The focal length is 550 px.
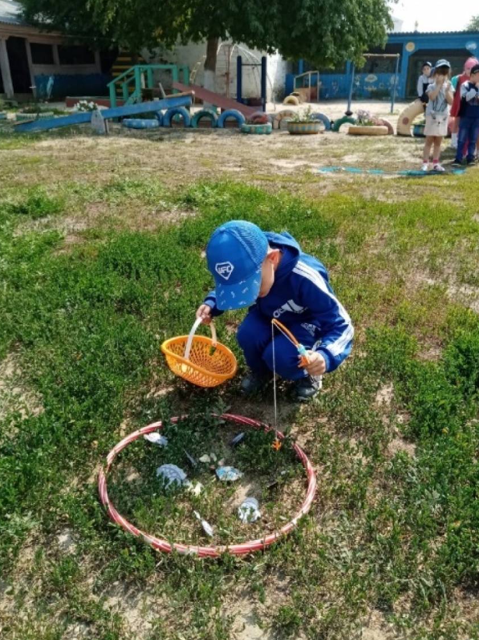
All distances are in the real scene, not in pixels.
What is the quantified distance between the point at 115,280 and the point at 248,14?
43.2 ft

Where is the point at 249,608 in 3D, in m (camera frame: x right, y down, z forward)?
(0.04, 1.05, 2.02)

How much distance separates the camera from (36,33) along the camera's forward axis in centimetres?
2446

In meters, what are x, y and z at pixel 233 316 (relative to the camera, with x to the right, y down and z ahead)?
(-0.04, -0.03, 4.03)

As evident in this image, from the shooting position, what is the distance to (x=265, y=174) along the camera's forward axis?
8.57 metres

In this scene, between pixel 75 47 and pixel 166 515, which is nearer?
pixel 166 515

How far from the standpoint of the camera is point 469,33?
92.6ft

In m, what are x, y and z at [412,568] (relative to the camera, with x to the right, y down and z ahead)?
(0.65, 0.94, 2.09)

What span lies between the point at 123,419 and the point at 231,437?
59 cm

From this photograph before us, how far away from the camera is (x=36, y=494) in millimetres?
2406

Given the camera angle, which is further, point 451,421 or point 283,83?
point 283,83

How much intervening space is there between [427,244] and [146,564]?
13.9 ft

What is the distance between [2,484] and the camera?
239cm

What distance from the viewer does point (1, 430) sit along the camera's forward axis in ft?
9.11

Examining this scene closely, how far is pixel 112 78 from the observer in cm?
2860

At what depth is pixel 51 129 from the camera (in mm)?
14369

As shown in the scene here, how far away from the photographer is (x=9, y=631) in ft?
6.34

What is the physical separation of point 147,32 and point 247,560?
18701 mm

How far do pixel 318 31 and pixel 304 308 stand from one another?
15311 millimetres

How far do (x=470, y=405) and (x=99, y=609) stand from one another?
208cm

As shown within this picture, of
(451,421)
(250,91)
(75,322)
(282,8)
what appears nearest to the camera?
(451,421)

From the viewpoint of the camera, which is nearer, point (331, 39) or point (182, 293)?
point (182, 293)

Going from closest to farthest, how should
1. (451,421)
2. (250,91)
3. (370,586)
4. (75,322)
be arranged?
(370,586) < (451,421) < (75,322) < (250,91)
